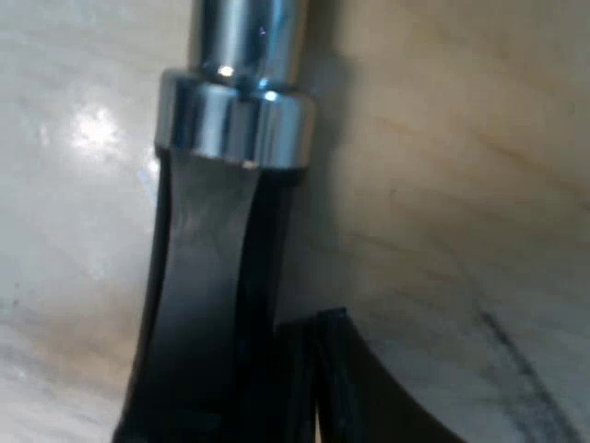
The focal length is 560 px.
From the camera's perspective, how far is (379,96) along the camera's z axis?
9.9 centimetres

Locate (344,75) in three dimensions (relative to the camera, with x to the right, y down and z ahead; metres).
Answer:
(0.007, -0.027, 0.098)

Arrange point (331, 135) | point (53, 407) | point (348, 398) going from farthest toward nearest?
point (53, 407) > point (331, 135) > point (348, 398)

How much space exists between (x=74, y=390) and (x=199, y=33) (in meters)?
0.09

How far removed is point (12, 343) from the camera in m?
0.13

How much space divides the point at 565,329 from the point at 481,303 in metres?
0.02

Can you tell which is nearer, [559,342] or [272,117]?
[272,117]

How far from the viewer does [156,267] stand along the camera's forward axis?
93 mm

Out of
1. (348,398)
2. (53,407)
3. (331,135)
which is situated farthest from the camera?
(53,407)

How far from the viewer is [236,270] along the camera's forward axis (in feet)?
0.29

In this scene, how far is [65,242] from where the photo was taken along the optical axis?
4.61 inches

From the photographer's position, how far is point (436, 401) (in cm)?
11.9

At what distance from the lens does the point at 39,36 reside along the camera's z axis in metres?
0.10

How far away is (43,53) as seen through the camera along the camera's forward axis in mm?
104

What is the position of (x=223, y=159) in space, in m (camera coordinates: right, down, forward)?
(-0.012, -0.011, 0.083)

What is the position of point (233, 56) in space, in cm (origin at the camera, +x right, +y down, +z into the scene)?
(-1.0, -2.5, 8.1)

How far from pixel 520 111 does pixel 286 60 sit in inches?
1.65

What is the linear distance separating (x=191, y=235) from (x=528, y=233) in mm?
61

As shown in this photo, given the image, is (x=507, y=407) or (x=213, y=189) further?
(x=507, y=407)

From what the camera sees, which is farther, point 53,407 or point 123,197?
point 53,407

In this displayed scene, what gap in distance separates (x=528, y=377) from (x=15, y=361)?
0.368 ft

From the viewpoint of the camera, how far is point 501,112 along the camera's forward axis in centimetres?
9.7

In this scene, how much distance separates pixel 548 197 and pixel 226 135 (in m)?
0.06
